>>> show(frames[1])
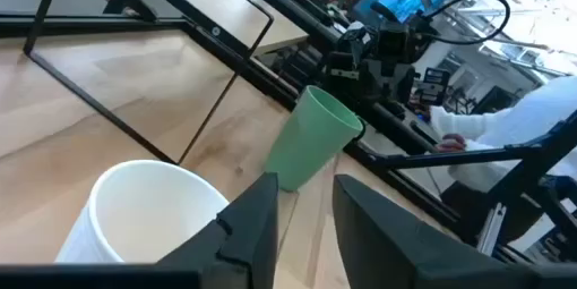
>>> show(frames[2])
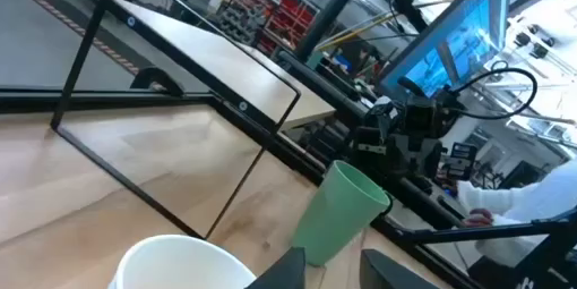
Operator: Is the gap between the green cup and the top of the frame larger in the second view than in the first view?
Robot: yes
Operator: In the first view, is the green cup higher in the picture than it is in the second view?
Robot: yes
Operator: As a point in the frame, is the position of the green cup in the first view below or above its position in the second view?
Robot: above
